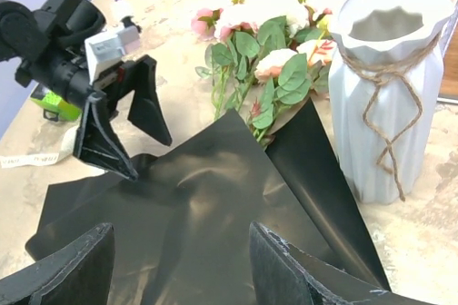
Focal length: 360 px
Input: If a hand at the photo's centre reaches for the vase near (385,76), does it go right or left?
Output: Right
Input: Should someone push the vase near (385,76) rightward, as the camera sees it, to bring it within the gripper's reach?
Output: No
